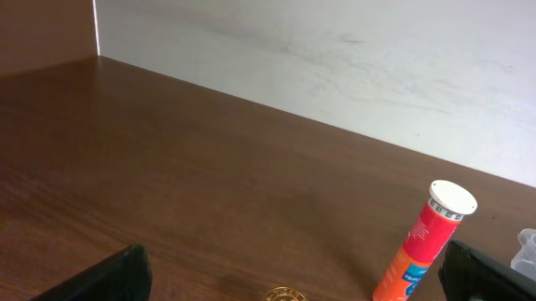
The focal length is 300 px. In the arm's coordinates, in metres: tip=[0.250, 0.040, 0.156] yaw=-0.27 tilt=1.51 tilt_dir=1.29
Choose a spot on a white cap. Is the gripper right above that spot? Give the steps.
White cap: at (452, 197)
Where the gripper would land: below the image
Error right in the image ~ 0.119 m
Error up in the image ~ 0.105 m
Image right, in the arm's axes = (cos(yaw), sin(yaw)) = (cos(-0.27), sin(-0.27)) = (0.964, -0.267)
Image up, in the arm's axes = (-sin(yaw), cos(yaw)) = (0.267, 0.964)
Move = error right * image right + error up * image up = 0.119 * (0.964, -0.267) + 0.105 * (0.267, 0.964) = (0.143, 0.069) m
Target = tip + move = (0.250, 0.040) + (0.143, 0.069) = (0.393, 0.109) m
Length of the move = sqrt(0.143**2 + 0.069**2) = 0.159 m
Lined up (within 0.02 m)? 0.159 >= 0.02, so no
